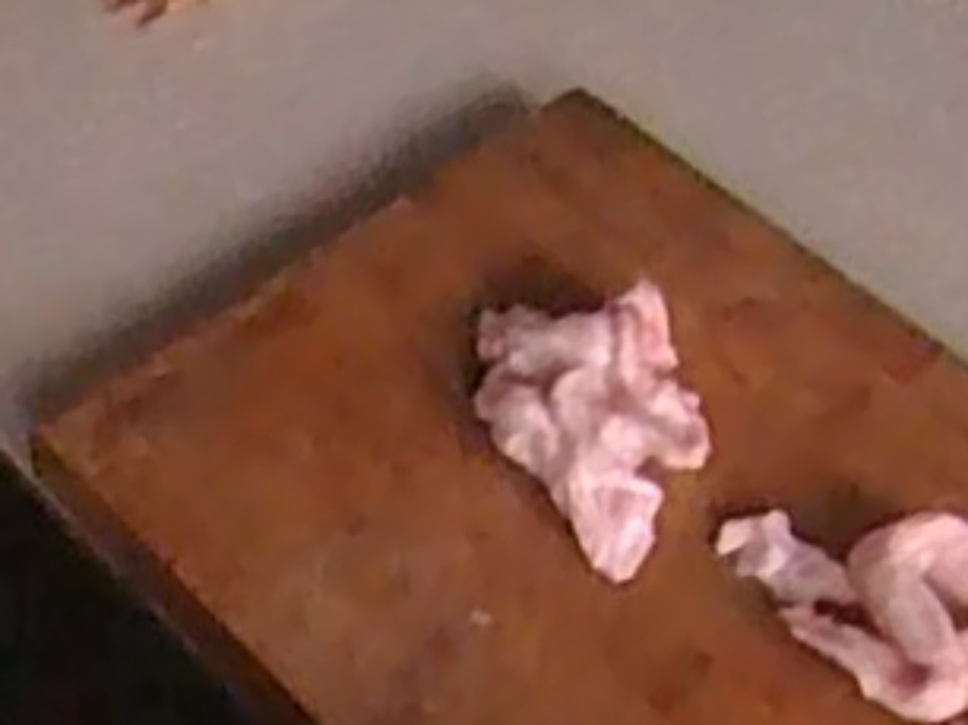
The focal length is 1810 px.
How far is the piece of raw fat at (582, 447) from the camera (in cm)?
45.5
